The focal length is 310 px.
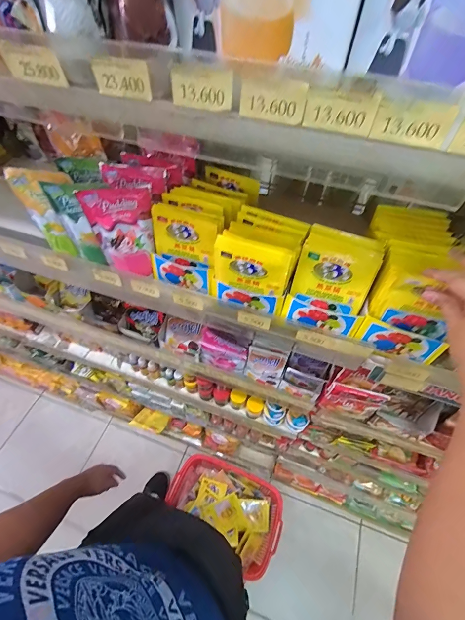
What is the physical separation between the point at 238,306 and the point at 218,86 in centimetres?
28.5

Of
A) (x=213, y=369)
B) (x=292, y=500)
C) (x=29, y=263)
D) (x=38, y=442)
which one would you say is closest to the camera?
(x=29, y=263)

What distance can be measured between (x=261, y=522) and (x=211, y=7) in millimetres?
1433

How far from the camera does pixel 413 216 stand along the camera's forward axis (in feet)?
1.461

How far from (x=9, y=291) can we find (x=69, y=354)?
299mm

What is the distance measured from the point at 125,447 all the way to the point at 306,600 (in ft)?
3.371

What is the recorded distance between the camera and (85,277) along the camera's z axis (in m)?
0.577

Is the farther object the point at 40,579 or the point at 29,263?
the point at 29,263

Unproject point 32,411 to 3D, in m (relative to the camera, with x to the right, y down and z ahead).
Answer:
(-1.088, 0.551, 1.660)

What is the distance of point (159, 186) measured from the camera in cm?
45.3

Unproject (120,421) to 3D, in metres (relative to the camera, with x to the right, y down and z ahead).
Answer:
(-0.590, 0.590, 1.610)

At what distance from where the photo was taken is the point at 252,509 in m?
1.222

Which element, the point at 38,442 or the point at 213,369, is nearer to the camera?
the point at 213,369

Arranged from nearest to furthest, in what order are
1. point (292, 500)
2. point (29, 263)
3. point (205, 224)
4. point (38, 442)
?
1. point (205, 224)
2. point (29, 263)
3. point (292, 500)
4. point (38, 442)

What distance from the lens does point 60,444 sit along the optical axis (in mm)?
1598

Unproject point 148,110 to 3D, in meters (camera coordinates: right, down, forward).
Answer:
(-0.074, -0.177, 0.270)

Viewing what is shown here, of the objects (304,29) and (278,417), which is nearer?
(304,29)

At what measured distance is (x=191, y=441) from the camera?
4.567 feet

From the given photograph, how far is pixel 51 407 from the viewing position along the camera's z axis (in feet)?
5.448

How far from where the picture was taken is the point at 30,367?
1.423 metres

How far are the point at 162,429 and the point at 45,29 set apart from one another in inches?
51.45

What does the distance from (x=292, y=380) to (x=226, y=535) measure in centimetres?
81.7

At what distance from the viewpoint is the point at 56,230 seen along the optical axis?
0.491m
